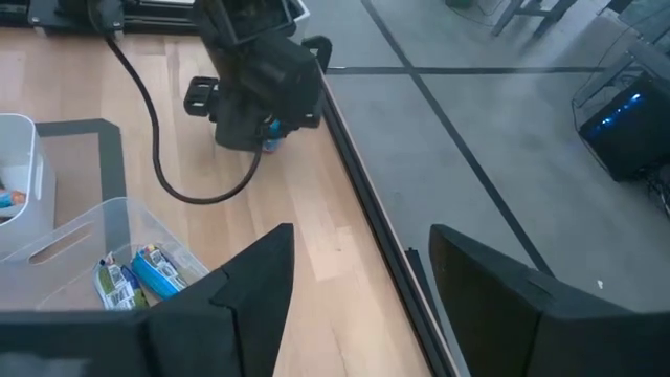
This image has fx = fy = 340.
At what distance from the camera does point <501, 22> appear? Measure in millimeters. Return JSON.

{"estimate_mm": 2907}

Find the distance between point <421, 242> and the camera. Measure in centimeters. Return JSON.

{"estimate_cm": 152.3}

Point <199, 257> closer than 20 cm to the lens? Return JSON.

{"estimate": false}

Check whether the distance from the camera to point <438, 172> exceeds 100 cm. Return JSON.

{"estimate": true}

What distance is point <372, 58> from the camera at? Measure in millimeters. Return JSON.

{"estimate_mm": 2240}

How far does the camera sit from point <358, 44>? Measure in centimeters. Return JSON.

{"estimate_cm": 228.2}

